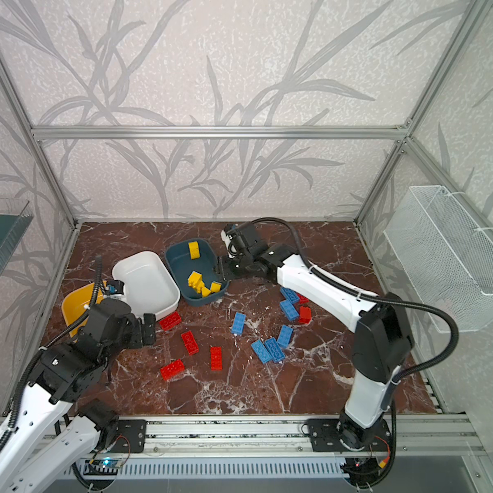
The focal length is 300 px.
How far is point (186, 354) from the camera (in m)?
0.878
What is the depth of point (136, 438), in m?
0.741
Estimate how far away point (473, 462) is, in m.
0.716
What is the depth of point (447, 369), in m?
0.843
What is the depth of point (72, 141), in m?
0.999
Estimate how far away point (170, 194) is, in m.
1.175
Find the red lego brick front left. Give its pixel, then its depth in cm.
(175, 367), 84.0 cm
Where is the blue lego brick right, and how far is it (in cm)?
(284, 337), 90.3 cm
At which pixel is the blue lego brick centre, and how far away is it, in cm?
(239, 323), 93.5 cm
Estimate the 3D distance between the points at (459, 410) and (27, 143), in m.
1.467
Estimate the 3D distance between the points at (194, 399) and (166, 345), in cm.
17.3
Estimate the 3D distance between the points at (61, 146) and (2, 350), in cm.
65.8
